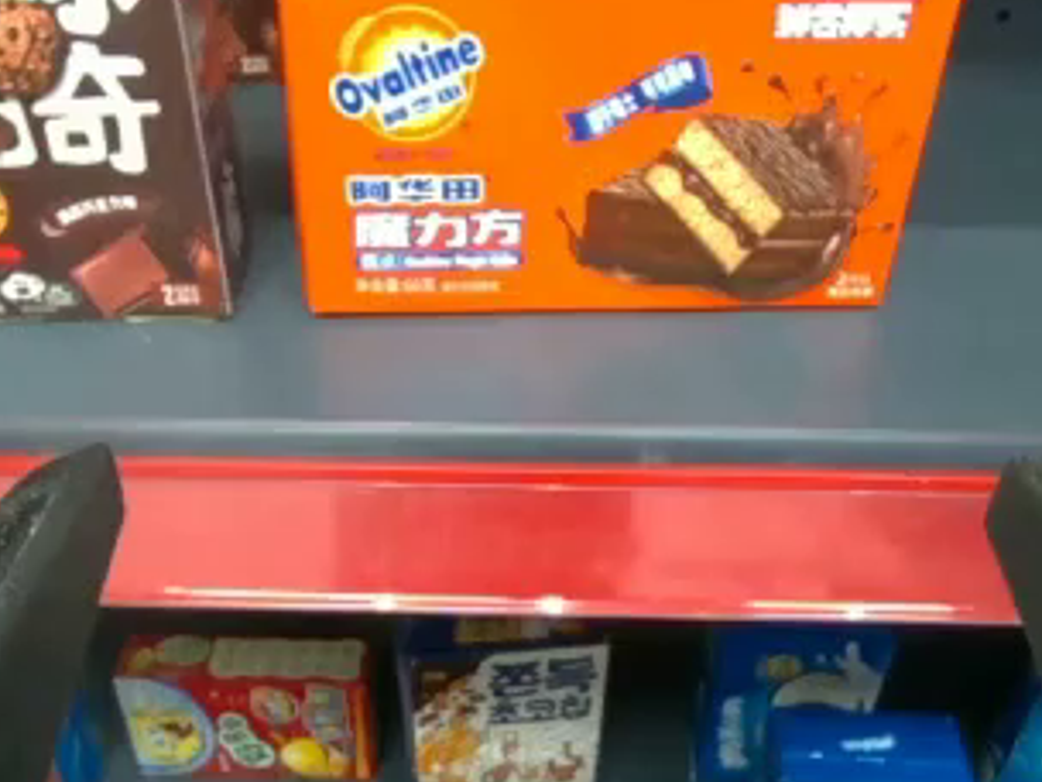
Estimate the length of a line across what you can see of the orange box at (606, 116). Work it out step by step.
Real size ≈ 17.1 cm
Edges: (289, 116), (930, 116)
Size in the image = 930 - 289 = 641 px
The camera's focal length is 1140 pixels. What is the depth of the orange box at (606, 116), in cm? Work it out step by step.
Depth = focal length * real size / size in the image = 1140 * 17.1 / 641 = 30.4 cm
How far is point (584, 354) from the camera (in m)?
0.326
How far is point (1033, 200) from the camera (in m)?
0.399
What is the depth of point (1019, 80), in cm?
48.0
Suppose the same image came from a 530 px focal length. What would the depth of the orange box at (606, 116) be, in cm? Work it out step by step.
Depth = focal length * real size / size in the image = 530 * 17.1 / 641 = 14.1 cm
